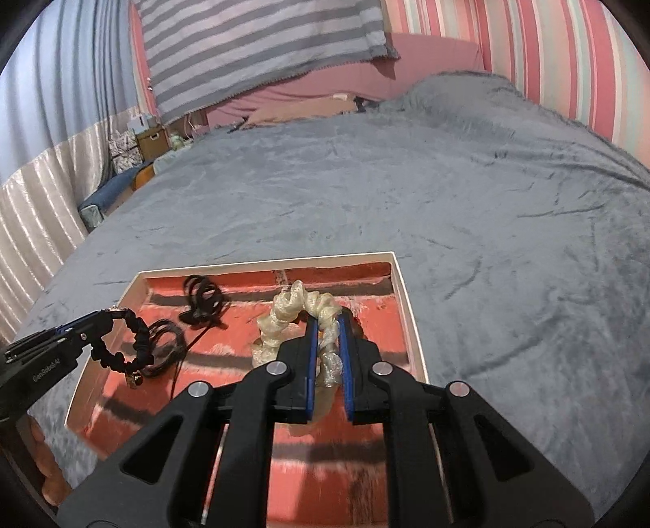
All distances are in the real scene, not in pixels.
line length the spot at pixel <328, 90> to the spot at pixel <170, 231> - 1.398 m
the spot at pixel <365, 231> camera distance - 0.335 m
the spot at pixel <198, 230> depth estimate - 0.409 m
